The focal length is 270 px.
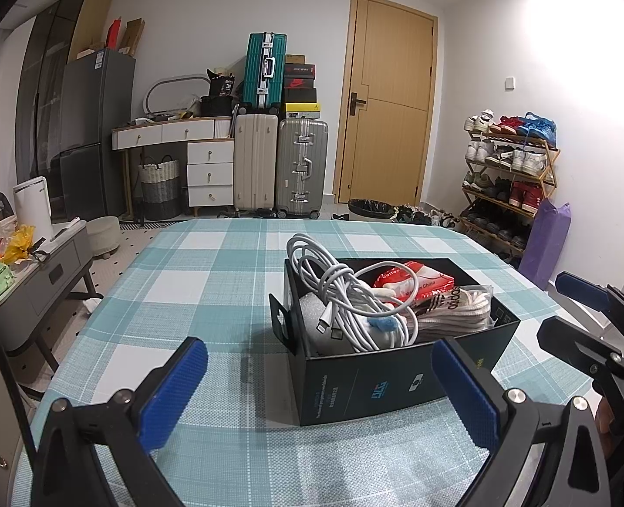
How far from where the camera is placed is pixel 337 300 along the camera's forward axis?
0.176 metres

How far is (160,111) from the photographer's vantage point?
5.728ft

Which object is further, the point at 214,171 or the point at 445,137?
the point at 445,137

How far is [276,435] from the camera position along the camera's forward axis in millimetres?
152

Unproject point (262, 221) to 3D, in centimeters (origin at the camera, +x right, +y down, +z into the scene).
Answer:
(-10.4, -6.7, 55.3)

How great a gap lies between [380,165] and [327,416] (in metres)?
2.516

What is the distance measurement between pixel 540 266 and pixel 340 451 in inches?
58.56

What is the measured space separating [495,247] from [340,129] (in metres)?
1.608

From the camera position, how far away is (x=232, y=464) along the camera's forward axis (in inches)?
4.94

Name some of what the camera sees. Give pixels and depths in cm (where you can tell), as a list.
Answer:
- door (387, 102): 212.7 cm
- checked tablecloth (217, 285): 31.9 cm
- black box (365, 385): 14.9 cm
- shoe rack (509, 172): 122.4 cm
- coiled white cable (344, 294)

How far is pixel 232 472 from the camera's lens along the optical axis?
0.121 metres

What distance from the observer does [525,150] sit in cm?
107.2

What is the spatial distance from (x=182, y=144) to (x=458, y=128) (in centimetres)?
236.1

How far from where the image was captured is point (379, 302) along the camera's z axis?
0.584ft

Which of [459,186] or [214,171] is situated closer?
[214,171]

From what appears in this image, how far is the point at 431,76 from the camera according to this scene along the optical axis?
2023 millimetres

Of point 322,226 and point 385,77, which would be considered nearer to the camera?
point 322,226

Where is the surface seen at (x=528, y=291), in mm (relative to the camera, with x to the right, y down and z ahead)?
(385, 65, 358)
